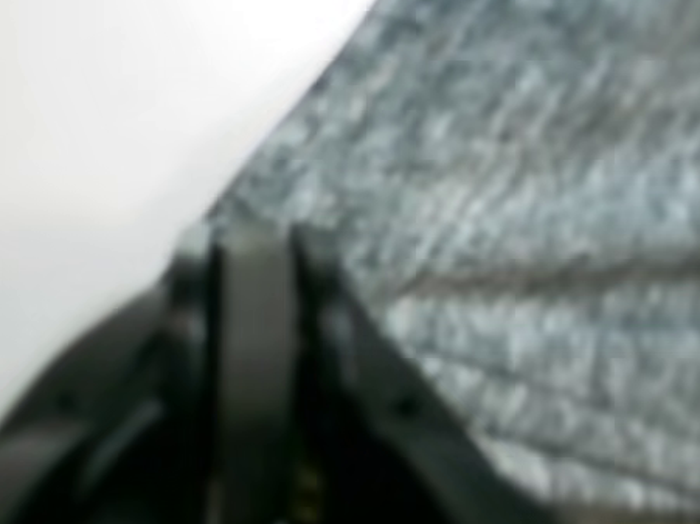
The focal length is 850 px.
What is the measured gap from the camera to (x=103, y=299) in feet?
0.409

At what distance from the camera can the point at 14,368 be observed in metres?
0.119

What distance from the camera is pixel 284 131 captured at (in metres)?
0.138

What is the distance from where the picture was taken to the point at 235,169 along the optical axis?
13.4 centimetres

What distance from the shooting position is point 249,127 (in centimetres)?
13.6

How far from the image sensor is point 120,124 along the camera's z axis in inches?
5.04

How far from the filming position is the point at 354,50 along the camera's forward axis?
145mm

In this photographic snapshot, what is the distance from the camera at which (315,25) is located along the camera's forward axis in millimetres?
142

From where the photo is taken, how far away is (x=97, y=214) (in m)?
0.126
